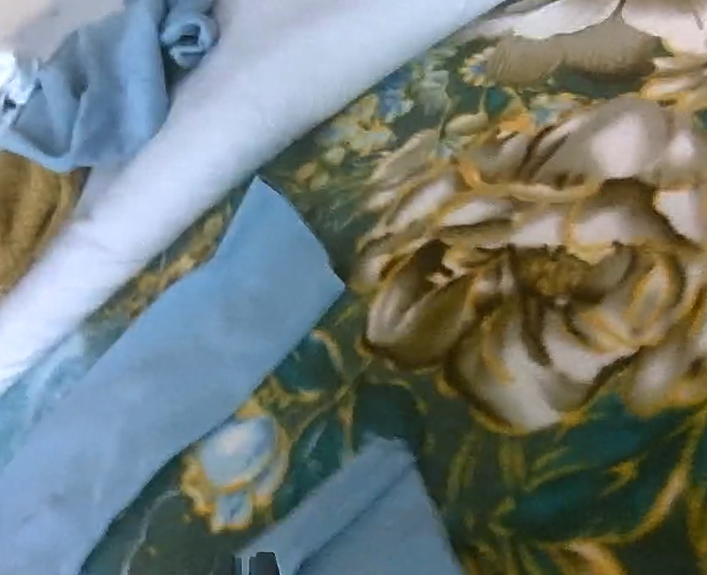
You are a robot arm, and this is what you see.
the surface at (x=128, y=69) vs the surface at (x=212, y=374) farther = The surface at (x=128, y=69).
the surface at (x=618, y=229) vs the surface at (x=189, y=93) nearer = The surface at (x=618, y=229).
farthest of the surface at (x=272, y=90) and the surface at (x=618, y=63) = The surface at (x=272, y=90).
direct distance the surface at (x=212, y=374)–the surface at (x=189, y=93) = 8.4 inches.
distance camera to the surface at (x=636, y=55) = 11.9 inches.
